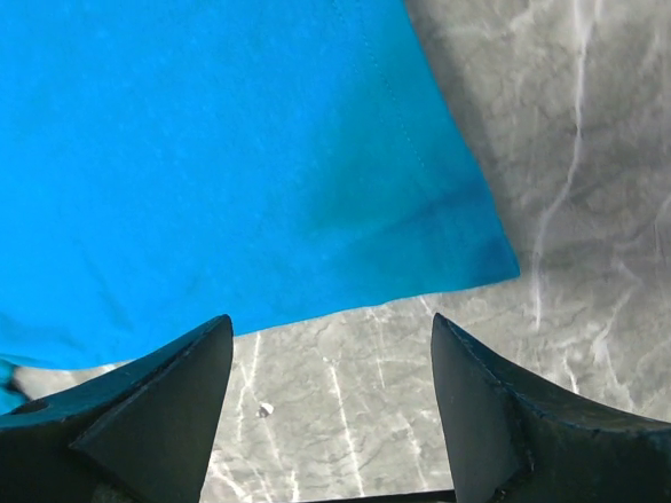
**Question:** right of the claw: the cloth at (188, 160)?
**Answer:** nope

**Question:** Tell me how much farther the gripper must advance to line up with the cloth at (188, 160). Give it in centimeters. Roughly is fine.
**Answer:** Approx. 7 cm.

